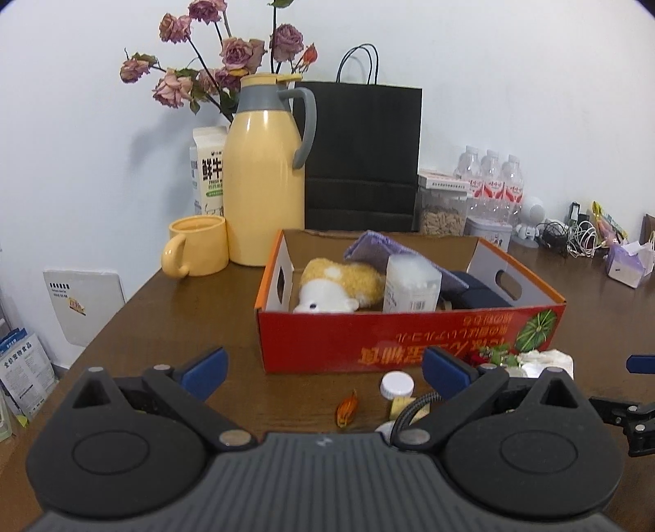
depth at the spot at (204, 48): 551 mm
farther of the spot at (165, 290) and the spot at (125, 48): The spot at (125, 48)
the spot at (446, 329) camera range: 261 mm
